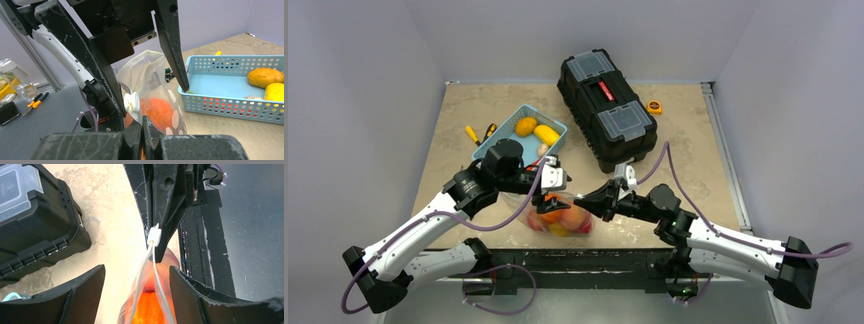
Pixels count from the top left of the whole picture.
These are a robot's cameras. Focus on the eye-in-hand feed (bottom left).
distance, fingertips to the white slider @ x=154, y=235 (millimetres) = 39
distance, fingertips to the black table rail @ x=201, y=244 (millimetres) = 305
